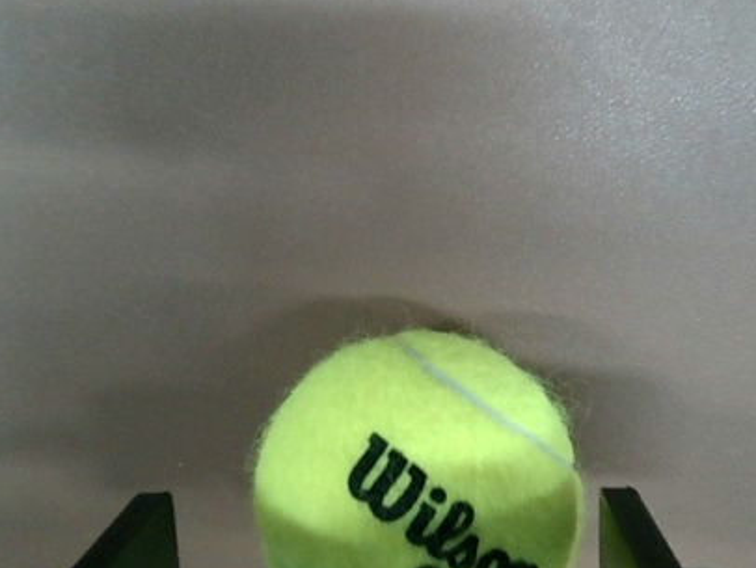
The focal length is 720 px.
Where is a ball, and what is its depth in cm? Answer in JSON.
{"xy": [418, 485], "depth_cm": 12.8}
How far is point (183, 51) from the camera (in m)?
0.167
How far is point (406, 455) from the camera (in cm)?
13.0
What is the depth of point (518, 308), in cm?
18.1
